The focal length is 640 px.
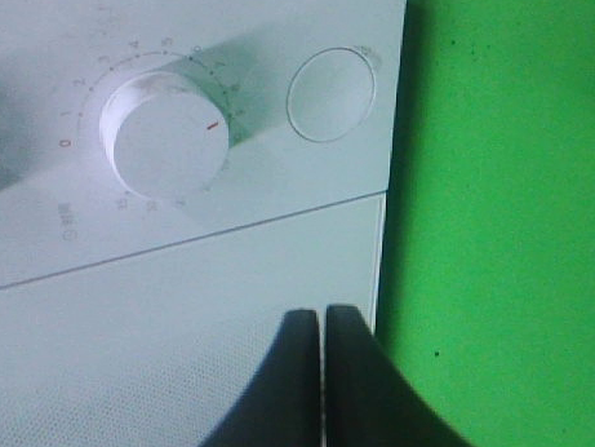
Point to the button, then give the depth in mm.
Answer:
(332, 94), 224 mm

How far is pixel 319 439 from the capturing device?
0.276 feet

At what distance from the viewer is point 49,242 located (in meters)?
0.215

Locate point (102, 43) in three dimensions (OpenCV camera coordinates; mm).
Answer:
(-56, -52, 186)

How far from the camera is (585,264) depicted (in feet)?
0.614

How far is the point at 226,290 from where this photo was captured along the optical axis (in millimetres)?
255

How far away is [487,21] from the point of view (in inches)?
8.22

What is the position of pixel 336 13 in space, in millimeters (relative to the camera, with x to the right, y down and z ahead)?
(13, -69, 209)

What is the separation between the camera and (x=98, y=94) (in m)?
0.193

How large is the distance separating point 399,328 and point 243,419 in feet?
0.710

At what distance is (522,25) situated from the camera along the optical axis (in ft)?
0.640

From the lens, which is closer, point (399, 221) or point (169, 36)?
point (169, 36)

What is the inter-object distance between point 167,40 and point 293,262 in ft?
0.344

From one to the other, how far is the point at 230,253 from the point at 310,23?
0.091 meters

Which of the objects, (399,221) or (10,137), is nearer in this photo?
(10,137)

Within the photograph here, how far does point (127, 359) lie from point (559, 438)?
0.157 meters

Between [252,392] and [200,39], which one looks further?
[200,39]

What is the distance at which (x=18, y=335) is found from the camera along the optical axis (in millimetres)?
232
